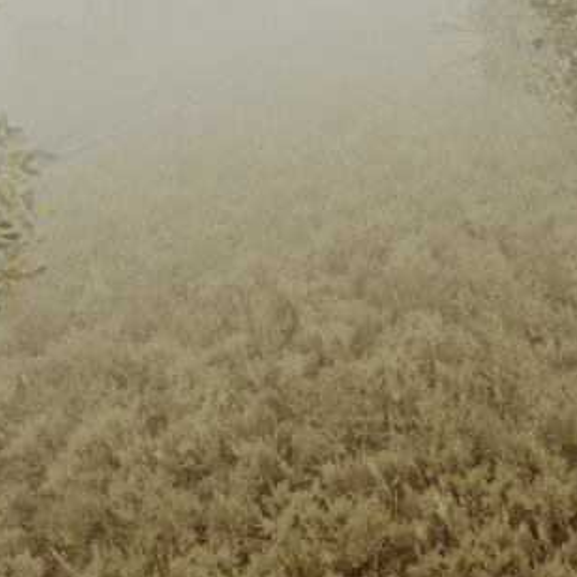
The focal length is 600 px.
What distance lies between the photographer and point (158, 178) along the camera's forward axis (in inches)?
486

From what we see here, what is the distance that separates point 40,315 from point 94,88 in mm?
25165

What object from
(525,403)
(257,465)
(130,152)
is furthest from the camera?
(130,152)

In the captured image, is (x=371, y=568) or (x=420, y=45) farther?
(x=420, y=45)

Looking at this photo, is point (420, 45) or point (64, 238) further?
point (420, 45)

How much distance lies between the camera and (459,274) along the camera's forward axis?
6876 mm

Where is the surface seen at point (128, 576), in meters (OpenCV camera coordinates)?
(-1.05, 1.93, 4.23)

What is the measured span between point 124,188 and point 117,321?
662cm

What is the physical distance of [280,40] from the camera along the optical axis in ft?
111

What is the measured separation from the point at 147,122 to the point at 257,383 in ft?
50.2

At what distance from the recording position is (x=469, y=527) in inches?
160

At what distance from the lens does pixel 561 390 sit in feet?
14.6

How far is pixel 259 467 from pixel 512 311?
2801mm

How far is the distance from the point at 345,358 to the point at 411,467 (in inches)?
65.4

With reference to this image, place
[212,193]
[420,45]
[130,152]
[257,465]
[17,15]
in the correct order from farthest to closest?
[17,15] > [420,45] > [130,152] > [212,193] > [257,465]

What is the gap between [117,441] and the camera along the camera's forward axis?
542cm

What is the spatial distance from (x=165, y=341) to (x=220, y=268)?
2.15 m

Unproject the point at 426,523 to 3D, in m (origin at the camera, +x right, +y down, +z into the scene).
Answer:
(0.94, 1.59, 3.97)

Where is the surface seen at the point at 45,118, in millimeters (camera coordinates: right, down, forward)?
(-8564, -6125, 22934)

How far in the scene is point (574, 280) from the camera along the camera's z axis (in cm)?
566

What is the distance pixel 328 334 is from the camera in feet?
19.9

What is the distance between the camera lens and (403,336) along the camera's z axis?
5.50 m

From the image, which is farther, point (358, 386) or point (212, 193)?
point (212, 193)
